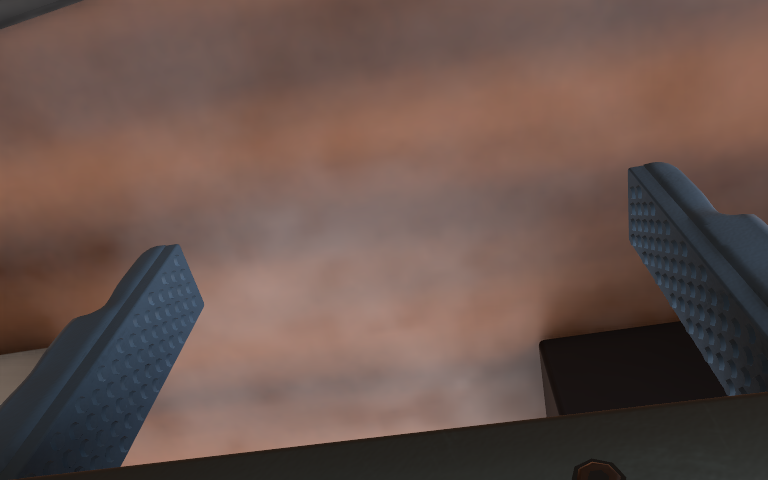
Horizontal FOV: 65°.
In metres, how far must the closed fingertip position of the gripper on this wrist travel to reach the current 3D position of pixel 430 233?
0.039

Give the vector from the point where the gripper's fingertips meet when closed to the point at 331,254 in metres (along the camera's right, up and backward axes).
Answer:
(-0.021, -0.004, -0.043)

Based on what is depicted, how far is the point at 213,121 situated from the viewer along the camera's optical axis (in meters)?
0.175

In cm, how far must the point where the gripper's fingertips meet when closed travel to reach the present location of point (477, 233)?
4.5

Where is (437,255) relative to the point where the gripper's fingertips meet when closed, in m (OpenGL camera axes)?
(0.013, -0.005, -0.041)

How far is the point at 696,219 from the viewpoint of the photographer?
0.372 feet

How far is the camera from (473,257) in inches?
7.63

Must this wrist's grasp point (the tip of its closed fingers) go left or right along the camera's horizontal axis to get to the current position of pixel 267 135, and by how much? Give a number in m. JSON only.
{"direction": "left", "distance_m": 0.038}

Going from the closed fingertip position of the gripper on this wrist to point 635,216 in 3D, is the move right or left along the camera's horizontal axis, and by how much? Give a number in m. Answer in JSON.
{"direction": "right", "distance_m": 0.054}

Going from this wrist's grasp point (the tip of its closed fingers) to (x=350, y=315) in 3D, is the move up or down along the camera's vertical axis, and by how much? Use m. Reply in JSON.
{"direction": "down", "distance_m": 0.026}

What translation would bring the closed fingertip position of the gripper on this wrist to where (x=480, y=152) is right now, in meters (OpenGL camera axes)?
(0.024, 0.026, -0.024)

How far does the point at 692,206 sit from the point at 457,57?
0.244 ft

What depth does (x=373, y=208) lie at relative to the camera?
0.613ft

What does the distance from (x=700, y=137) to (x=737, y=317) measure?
95 millimetres

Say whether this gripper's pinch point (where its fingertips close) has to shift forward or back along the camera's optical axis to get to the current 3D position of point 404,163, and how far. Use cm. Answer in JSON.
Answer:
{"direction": "forward", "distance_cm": 2.7}

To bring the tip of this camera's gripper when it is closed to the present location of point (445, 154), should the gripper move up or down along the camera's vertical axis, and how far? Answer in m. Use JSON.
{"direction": "up", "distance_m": 0.025}

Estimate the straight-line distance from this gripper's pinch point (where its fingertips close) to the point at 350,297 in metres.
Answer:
0.056

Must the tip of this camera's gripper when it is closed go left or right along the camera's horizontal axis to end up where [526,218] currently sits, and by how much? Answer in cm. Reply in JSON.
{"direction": "right", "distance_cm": 4.0}

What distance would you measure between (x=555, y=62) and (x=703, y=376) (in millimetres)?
101

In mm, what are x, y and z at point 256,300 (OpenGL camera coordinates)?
(-43, -21, -205)
